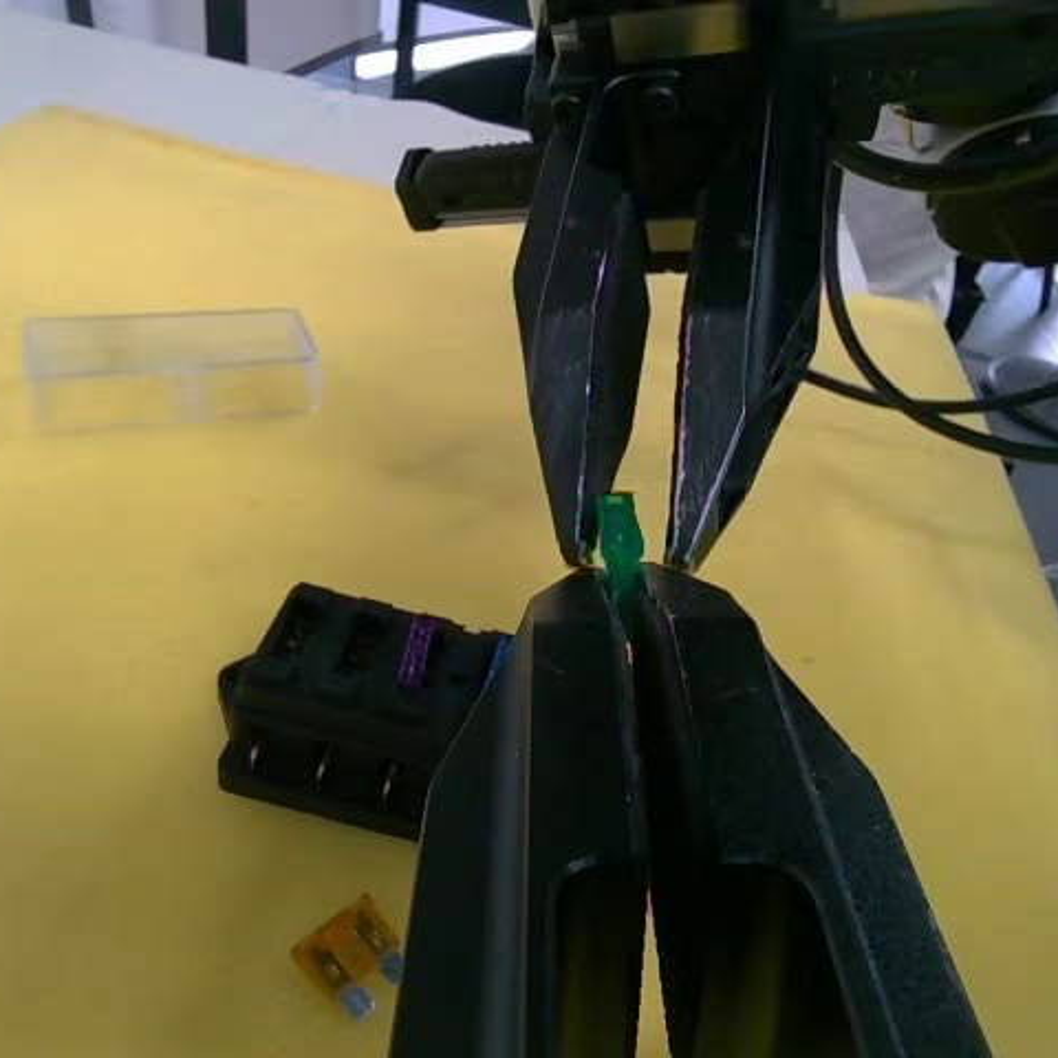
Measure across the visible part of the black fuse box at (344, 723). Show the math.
Real size ≈ 4.8 cm
Edges: (321, 814), (376, 603)
Apparent size = √((376 - 321)² + (814 - 603)²) = 218 px
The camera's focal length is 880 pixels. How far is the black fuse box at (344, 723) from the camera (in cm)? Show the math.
Distance from the camera = focal length × real size / apparent size = 880 × 4.8 / 218 = 19.4 cm
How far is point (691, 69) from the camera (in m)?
0.124
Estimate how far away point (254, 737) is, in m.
0.191
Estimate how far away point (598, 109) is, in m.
0.126
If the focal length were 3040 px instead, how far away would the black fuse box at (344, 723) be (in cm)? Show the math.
Distance from the camera = focal length × real size / apparent size = 3040 × 4.8 / 218 = 66.9 cm
